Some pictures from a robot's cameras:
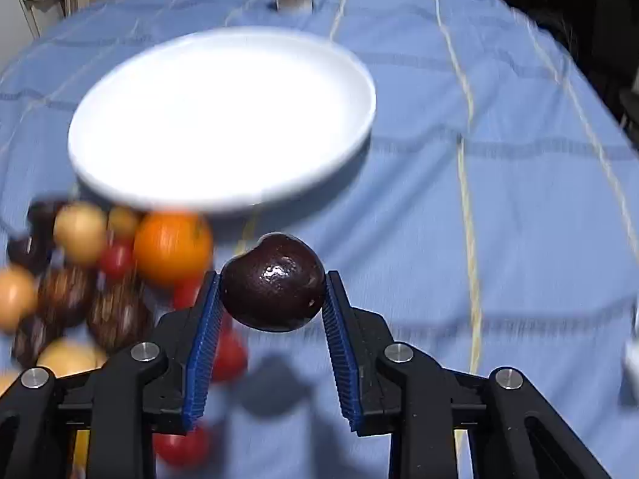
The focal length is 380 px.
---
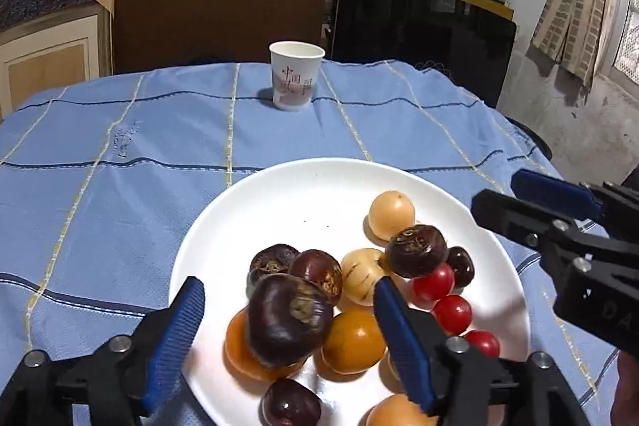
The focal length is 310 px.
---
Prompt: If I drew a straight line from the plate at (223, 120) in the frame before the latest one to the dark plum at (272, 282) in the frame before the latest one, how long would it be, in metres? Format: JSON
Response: {"answer_m": 0.233}

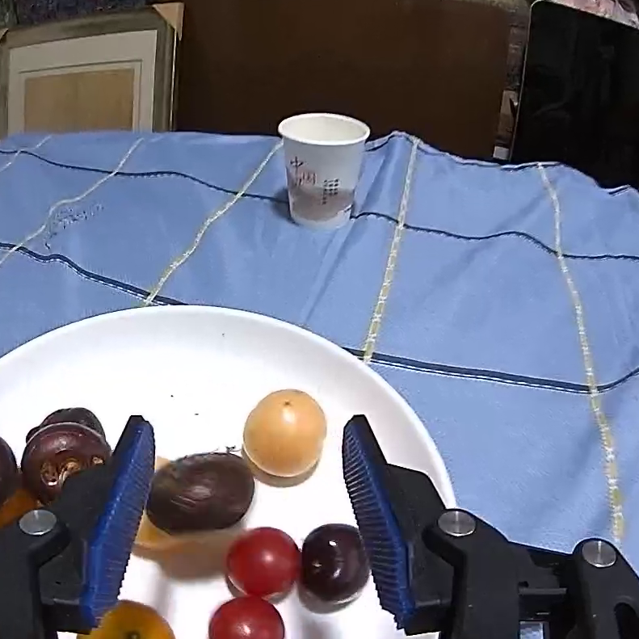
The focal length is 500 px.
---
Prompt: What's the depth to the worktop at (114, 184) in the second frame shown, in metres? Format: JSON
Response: {"answer_m": 0.278}

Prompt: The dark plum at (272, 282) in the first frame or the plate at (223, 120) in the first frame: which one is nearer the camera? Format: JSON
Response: {"answer": "dark plum"}

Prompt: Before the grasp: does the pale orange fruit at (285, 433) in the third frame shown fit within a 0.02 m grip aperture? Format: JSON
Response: {"answer": false}

